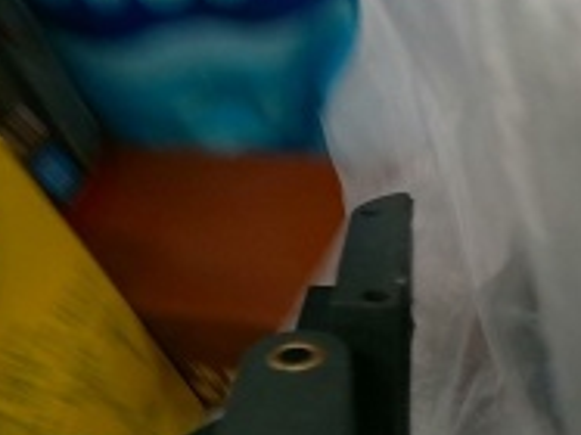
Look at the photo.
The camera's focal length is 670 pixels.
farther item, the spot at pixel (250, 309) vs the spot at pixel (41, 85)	the spot at pixel (41, 85)
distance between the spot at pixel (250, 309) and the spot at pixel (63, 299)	3.5 centimetres
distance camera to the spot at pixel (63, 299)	12.7 centimetres
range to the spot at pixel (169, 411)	15.6 centimetres
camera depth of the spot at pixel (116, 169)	18.0 centimetres
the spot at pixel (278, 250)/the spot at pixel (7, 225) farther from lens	the spot at pixel (278, 250)
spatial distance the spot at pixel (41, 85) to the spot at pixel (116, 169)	2.7 centimetres
